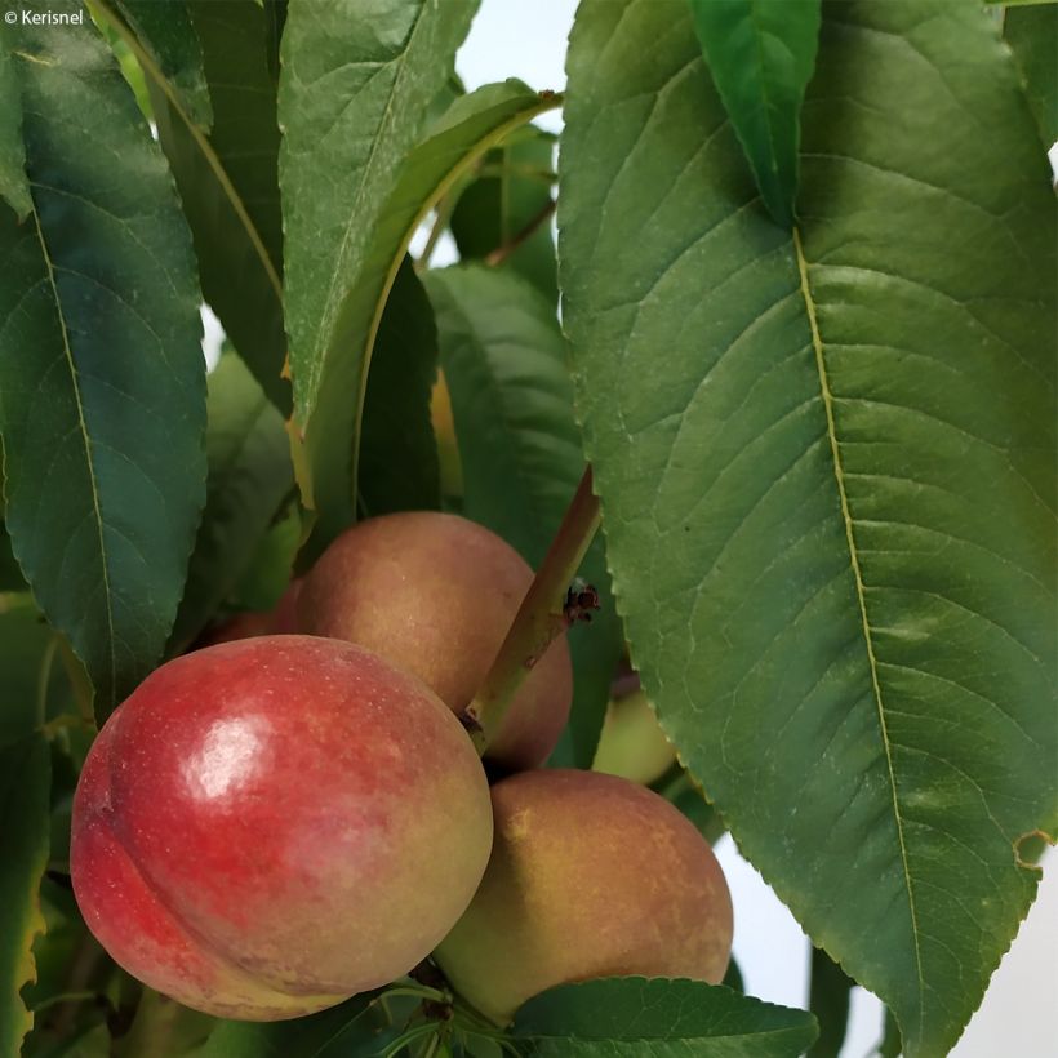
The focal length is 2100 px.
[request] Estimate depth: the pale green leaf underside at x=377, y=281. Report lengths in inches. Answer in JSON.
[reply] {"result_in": 14.0}
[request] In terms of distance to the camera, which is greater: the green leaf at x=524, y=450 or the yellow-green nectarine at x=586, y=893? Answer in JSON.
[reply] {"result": "green leaf"}
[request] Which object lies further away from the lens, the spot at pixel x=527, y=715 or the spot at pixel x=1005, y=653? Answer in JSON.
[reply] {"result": "spot at pixel x=527, y=715"}
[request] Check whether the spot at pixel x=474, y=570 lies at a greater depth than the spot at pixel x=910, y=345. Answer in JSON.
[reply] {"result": true}
